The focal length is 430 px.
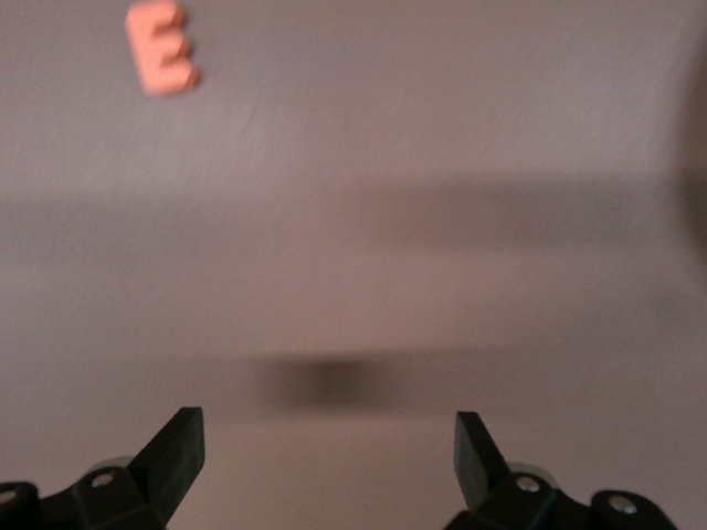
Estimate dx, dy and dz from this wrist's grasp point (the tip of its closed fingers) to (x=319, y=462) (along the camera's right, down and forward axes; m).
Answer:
(-0.009, 0.038, 0.057)

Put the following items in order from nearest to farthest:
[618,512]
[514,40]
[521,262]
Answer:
[618,512]
[514,40]
[521,262]

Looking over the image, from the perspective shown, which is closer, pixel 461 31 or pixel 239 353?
pixel 461 31

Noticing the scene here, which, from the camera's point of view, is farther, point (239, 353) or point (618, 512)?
point (239, 353)

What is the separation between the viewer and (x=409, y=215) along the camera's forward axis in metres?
0.191

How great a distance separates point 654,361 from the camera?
7.88 inches

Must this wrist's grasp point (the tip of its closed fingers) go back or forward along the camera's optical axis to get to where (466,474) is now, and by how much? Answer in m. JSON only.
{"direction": "back", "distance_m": 0.030}

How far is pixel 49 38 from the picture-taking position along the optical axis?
18.1 cm

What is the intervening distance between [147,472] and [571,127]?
19.7 cm

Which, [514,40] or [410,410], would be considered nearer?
[514,40]

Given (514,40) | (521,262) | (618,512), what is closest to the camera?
(618,512)

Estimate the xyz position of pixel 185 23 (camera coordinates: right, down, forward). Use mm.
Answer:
(-72, -103, 177)

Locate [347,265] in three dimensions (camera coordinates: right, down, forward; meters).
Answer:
(-0.004, -0.002, 0.197)

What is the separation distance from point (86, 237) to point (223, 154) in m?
0.078

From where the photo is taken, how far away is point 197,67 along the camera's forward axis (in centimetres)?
18.1

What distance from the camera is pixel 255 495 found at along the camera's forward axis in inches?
8.97

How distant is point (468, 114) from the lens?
180 millimetres

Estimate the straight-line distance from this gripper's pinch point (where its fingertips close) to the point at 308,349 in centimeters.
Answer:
5.1

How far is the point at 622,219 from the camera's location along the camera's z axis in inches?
7.33

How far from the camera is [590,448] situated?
212 mm

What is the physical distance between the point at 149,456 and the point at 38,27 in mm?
184

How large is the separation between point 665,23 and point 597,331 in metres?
0.130

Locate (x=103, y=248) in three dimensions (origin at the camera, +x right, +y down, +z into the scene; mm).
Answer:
(-120, -10, 201)

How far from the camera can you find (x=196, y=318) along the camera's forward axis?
0.678 feet

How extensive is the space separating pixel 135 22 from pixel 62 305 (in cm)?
13.5

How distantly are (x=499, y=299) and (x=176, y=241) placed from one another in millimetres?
152

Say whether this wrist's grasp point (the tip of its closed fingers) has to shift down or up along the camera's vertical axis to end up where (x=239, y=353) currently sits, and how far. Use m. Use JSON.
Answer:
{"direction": "up", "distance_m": 0.021}
